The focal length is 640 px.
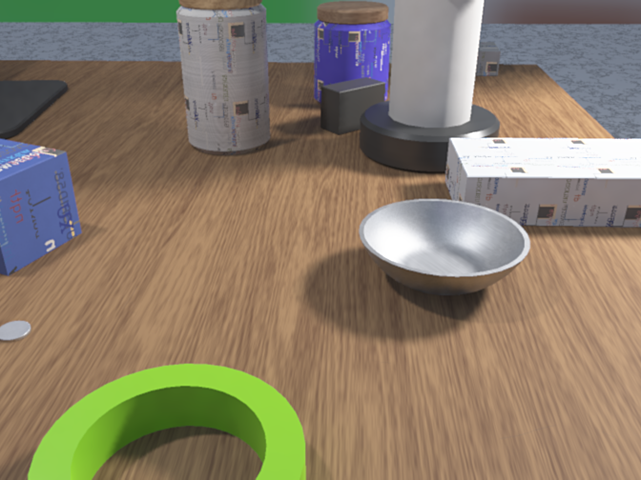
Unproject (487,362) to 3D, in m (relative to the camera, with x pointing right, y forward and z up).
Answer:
(0.088, 0.342, -0.064)

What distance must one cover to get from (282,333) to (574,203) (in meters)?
0.247

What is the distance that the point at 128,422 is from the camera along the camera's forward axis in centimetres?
28.4

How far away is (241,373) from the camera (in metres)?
0.295

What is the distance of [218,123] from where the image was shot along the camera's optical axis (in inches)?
23.42

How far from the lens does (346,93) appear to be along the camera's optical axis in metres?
0.651

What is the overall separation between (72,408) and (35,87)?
2.108ft

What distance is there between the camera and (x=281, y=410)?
0.899 ft

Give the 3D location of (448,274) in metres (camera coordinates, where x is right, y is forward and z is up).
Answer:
(0.072, 0.362, -0.019)

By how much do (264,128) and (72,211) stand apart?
0.224 m

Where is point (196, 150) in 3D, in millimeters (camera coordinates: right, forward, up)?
(-121, 626, 87)

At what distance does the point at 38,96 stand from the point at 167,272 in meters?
0.459

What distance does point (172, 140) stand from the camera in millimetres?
653

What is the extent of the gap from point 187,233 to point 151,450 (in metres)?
0.211

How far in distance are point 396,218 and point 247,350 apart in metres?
0.151

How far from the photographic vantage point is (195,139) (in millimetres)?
615

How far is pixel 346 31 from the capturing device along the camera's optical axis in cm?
69.9

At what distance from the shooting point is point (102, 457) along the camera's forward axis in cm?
27.7
